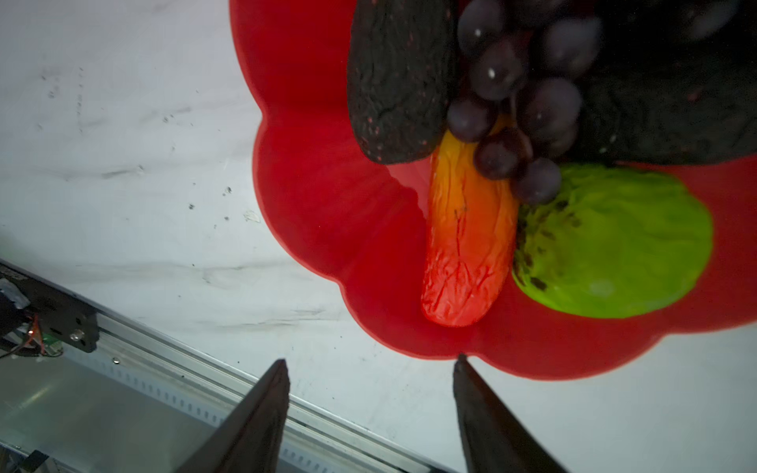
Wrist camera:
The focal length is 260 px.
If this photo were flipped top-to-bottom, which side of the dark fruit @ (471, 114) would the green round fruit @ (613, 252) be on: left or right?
right
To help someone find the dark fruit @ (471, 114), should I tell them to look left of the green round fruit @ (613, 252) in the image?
yes
